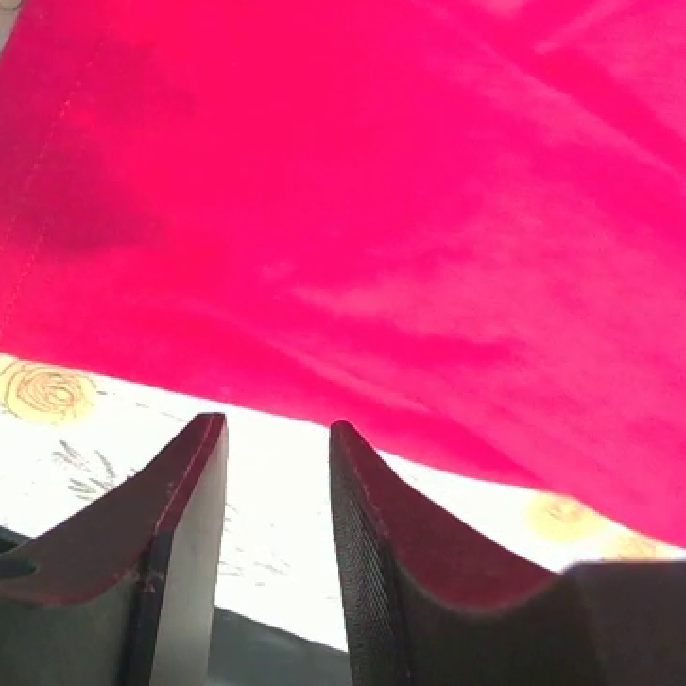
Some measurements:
Question: How deep is the red cloth at <505, 174> relative to the fingertips, in the gripper's pointing direction? [inches]
Answer: 2.1 in

Question: By how much, and which way, is the red cloth at <505, 174> off to the side of the gripper? [inches]
Answer: Right 2.0 in

